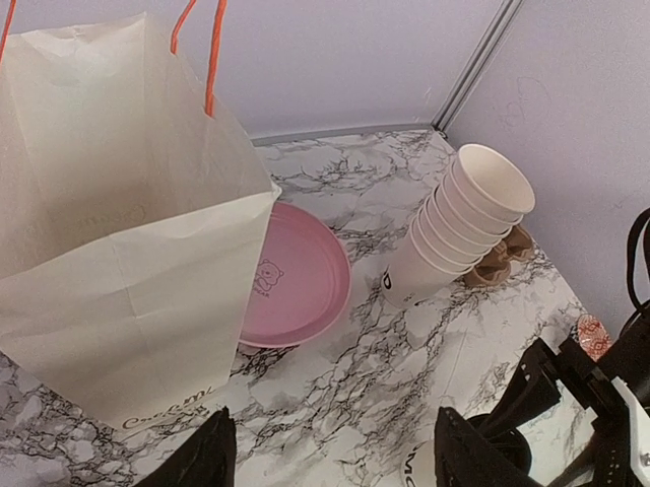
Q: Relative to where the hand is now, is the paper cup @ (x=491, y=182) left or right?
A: right
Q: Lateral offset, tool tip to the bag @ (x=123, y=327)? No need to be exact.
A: About 8 centimeters to the left, I think.
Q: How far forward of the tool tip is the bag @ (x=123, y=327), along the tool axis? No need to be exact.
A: That'd be 3 centimeters.
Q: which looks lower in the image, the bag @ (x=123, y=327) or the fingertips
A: In the image, the fingertips appear lower than the bag @ (x=123, y=327).
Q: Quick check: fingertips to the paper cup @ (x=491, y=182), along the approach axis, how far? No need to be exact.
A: Roughly 26 centimeters ahead of the tips.
